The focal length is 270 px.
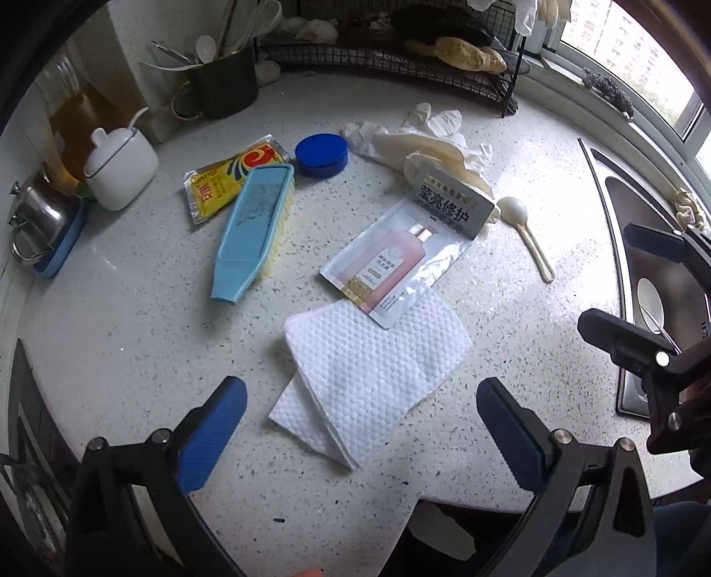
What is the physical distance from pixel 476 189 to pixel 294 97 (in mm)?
271

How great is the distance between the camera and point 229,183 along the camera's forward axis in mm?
206

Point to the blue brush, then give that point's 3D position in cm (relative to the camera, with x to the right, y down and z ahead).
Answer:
[253,227], at (-6.9, -4.6, 16.3)

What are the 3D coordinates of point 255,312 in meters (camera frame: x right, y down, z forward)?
(-0.068, 0.010, 0.167)

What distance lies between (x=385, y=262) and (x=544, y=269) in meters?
0.129

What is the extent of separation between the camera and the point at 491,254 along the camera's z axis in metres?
0.185

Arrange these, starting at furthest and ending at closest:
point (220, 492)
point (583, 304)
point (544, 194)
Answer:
point (544, 194)
point (583, 304)
point (220, 492)

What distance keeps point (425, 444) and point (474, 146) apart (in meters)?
0.280

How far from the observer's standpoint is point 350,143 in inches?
8.89

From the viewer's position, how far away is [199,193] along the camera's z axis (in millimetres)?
205

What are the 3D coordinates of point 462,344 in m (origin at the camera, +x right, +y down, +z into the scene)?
(0.060, 0.028, 0.149)

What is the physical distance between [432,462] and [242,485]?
0.115m

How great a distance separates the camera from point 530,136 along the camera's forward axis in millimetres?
260

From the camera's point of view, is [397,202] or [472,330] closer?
[472,330]

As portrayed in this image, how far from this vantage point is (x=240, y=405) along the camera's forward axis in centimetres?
10.1

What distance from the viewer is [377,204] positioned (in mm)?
201

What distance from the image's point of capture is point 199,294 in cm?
17.2

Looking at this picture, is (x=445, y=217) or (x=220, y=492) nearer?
(x=220, y=492)
